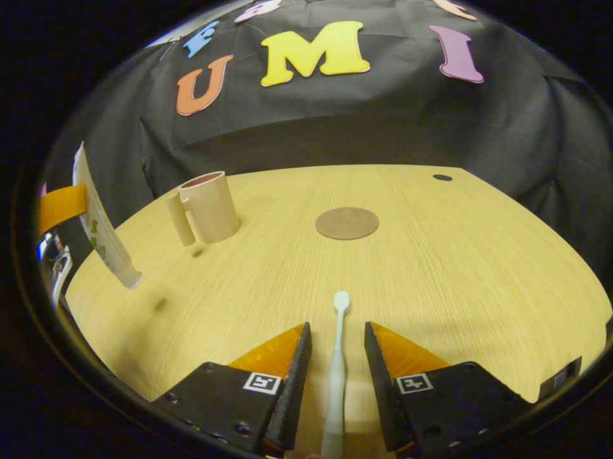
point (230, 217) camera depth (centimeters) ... 29
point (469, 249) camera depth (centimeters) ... 19
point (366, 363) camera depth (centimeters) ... 11
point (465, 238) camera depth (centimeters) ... 21
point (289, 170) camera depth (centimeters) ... 63
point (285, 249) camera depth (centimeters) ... 25
